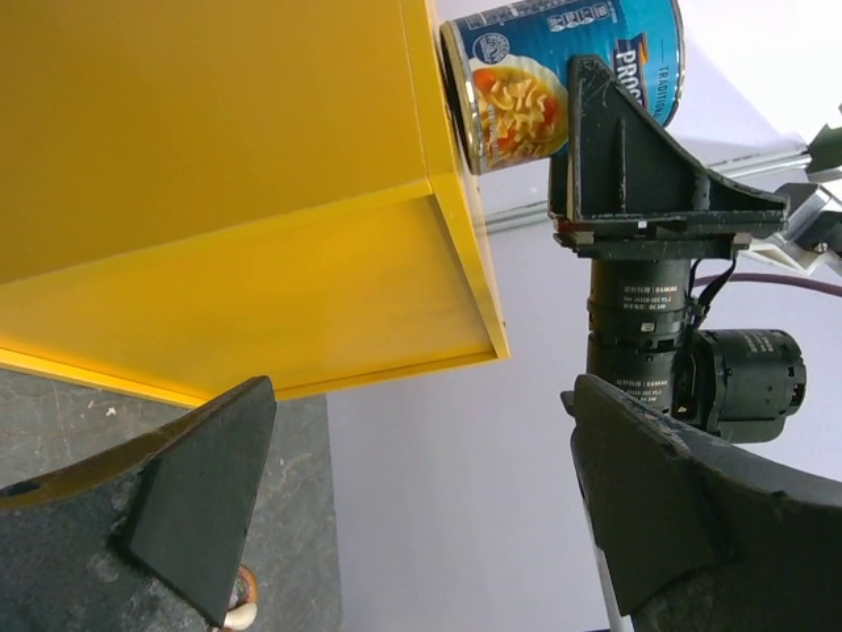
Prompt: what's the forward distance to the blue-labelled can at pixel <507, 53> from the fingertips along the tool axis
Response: 7.1 in

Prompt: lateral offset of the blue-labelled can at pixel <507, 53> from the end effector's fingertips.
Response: 1.7 in right

